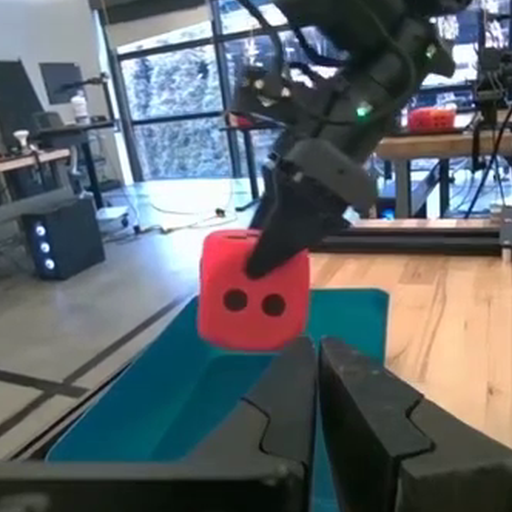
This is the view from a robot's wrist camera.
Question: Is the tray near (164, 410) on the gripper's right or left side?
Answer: Left

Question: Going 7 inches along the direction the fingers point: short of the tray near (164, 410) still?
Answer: Yes

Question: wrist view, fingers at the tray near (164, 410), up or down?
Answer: Down

